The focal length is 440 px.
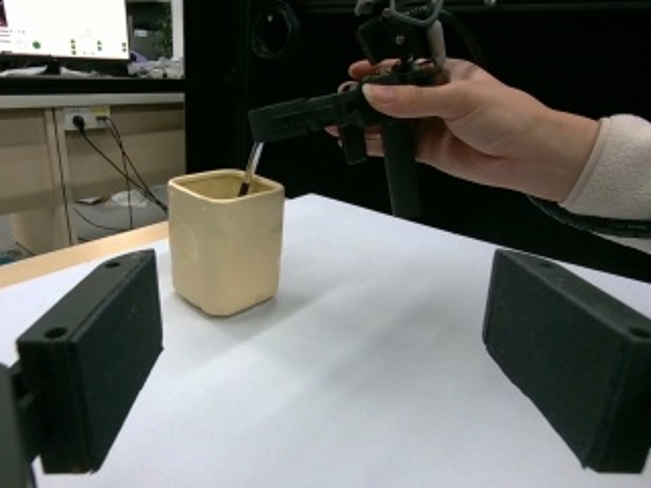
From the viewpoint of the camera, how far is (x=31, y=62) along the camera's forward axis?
5.256 feet

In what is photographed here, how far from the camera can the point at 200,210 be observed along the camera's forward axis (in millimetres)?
339

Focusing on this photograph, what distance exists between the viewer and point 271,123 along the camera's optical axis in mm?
324

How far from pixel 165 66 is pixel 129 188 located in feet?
1.933

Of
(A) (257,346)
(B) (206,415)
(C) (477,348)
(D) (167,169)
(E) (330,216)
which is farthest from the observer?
(D) (167,169)

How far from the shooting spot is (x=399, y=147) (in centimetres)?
34.8

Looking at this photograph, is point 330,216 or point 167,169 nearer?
point 330,216

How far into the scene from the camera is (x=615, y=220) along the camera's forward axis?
31.5 cm

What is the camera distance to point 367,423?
0.286 m

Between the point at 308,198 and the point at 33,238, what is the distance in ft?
5.147

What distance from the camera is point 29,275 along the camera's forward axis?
0.451 m

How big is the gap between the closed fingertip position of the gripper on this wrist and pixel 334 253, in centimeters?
42.1

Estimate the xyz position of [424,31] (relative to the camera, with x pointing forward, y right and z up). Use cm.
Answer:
(30.0, 6.5, 14.2)

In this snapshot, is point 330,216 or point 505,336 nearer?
point 505,336

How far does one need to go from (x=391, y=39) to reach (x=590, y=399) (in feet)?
0.944

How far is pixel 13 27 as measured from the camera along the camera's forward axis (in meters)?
1.532

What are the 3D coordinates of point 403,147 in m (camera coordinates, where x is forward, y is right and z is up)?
(0.348, 0.060, 0.075)

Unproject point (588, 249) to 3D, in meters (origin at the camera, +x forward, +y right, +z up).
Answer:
(0.966, 0.547, -0.011)

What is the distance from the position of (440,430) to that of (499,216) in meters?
0.866

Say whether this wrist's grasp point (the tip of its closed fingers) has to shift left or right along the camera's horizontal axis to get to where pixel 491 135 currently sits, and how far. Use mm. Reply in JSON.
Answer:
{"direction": "right", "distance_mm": 107}

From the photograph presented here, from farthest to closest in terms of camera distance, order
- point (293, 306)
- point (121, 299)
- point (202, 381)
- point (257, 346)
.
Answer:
point (293, 306), point (257, 346), point (202, 381), point (121, 299)

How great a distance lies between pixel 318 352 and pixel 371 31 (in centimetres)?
24.2

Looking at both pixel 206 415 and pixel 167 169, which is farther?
pixel 167 169

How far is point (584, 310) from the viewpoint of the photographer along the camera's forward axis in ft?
0.258

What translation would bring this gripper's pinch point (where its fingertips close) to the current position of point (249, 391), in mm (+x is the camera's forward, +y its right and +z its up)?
(185, -53, -94)

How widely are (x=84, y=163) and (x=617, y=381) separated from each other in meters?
1.762

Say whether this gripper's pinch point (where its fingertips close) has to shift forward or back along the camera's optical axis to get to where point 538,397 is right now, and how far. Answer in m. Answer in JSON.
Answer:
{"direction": "back", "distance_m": 0.024}
